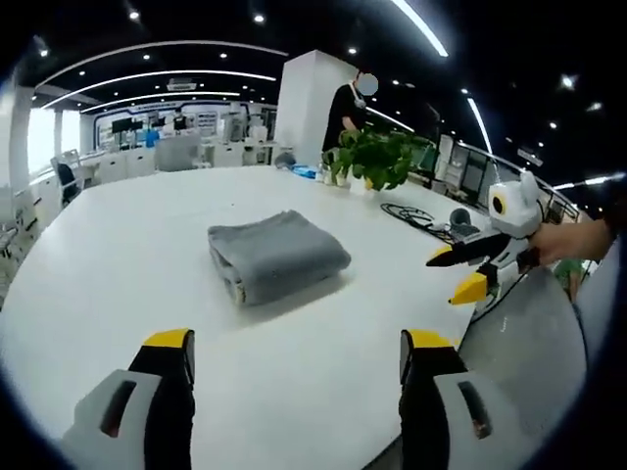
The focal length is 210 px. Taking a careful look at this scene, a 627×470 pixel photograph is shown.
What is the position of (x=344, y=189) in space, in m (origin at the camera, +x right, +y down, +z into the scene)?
(0.168, -0.225, 0.909)

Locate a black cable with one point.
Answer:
(416, 217)

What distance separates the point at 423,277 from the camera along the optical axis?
1.219ft

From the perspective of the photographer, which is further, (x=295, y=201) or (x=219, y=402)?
(x=295, y=201)

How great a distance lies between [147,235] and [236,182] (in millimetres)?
477

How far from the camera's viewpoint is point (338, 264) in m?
0.317

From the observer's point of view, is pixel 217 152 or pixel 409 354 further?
pixel 217 152

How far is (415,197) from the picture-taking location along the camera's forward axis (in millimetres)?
1090

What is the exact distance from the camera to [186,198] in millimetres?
563

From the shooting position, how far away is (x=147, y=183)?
67.6 cm

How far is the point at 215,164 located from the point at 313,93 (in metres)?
1.913

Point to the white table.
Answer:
[108,245]

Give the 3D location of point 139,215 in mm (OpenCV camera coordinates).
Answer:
(-448, -63, 422)

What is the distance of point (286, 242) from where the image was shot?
0.311 meters

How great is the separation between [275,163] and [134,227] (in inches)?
34.76

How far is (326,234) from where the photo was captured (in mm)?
335

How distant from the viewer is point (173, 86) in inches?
148.43

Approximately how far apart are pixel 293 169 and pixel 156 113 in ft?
19.210
